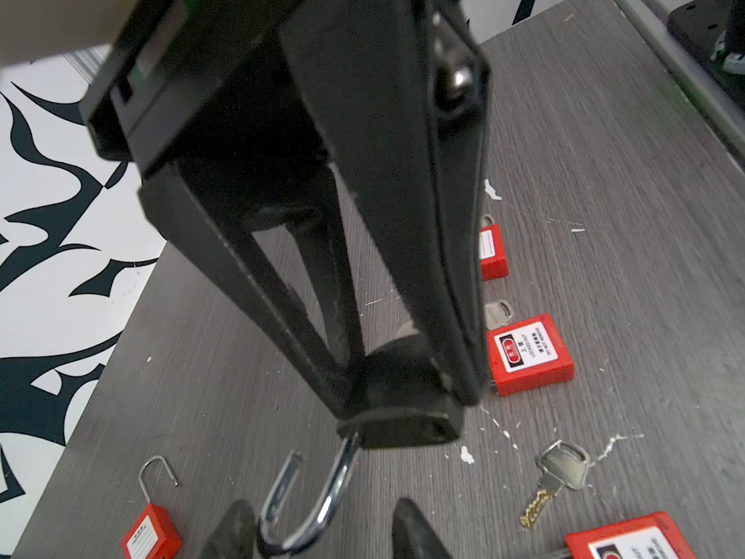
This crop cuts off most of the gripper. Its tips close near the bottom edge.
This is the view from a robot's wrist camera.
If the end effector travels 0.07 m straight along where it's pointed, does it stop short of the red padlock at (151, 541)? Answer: yep
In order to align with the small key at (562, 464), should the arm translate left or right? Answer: right
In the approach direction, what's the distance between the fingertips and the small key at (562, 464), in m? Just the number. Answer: 0.090
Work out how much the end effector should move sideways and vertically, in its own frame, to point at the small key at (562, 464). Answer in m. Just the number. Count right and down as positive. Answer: (0.143, 0.082)
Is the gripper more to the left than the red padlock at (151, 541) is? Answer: nope
